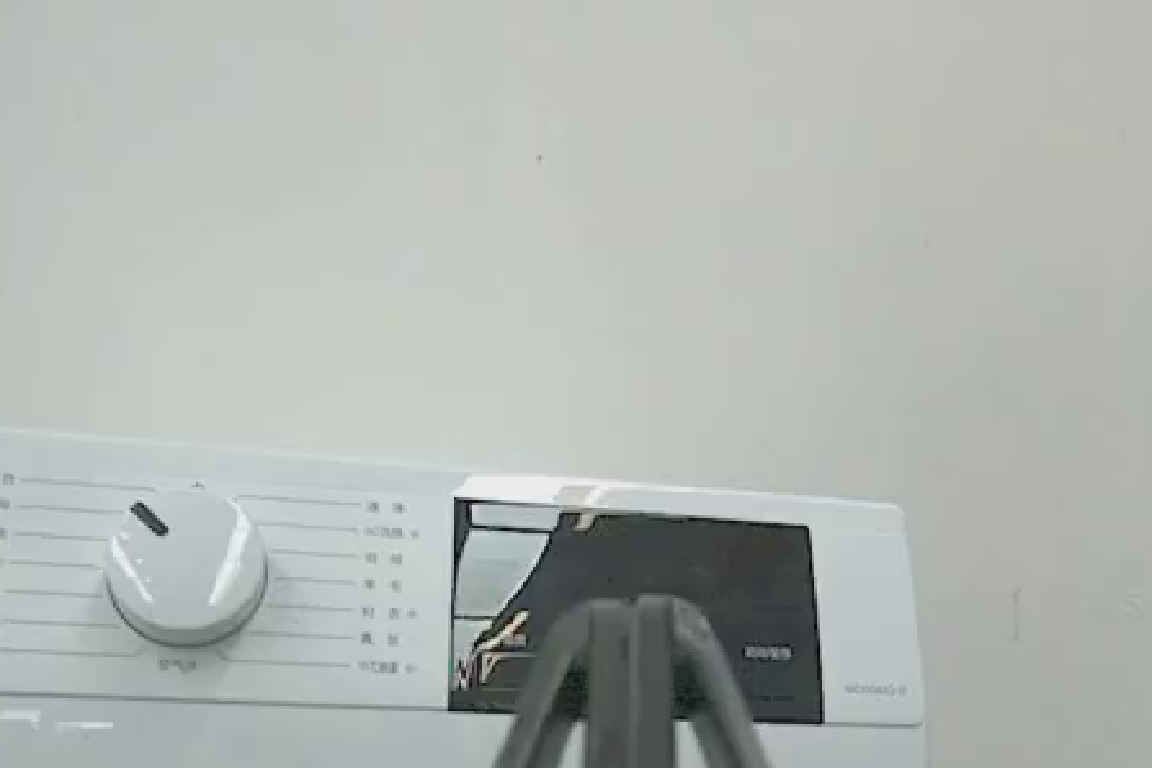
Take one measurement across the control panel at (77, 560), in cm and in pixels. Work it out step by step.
Actual span: about 9.7 cm
Opposite edges: (66, 696), (87, 437)
Apparent span = sqrt((87 - 66)^2 + (696 - 437)^2) = 260 px
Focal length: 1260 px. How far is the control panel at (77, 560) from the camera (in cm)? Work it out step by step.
Depth = focal length * actual span / apparent span = 1260 * 9.7 / 260 = 47.0 cm
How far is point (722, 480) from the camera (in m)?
1.085
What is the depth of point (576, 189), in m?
1.089
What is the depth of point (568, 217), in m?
1.085
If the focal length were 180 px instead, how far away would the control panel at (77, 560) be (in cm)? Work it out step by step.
Depth = focal length * actual span / apparent span = 180 * 9.7 / 260 = 6.7 cm
